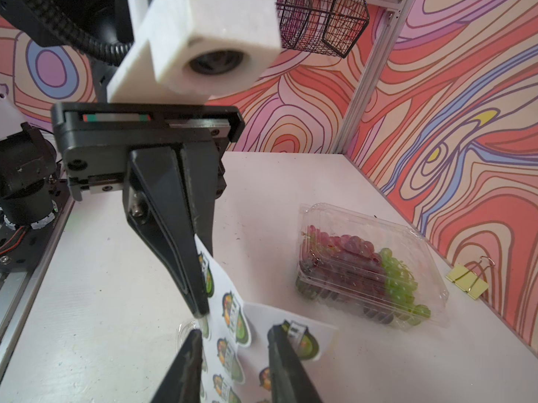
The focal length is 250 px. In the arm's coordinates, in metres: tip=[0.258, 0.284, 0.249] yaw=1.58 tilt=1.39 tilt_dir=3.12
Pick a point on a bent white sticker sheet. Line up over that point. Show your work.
Bent white sticker sheet: pixel (252, 319)
Where the gripper would land: (229, 364)
Gap right in the image ≈ 0.004 m
Gap up in the image ≈ 0.006 m
Image right, in the arm's axes = (cos(yaw), sin(yaw)) = (cos(1.58), sin(1.58)) = (-0.009, 1.000)
Image up, in the arm's axes = (-sin(yaw), cos(yaw)) = (-1.000, -0.009)
Move = gap right × image right + gap up × image up = 0.004 × (-0.009, 1.000) + 0.006 × (-1.000, -0.009) = (-0.006, 0.004) m
Goal = tip + move = (0.258, 0.284) + (-0.006, 0.004) = (0.252, 0.288) m
Distance to move = √((-0.006)² + 0.004²) = 0.007 m
Lined up to begin with (within 0.02 m)? 0.007 < 0.02, so yes
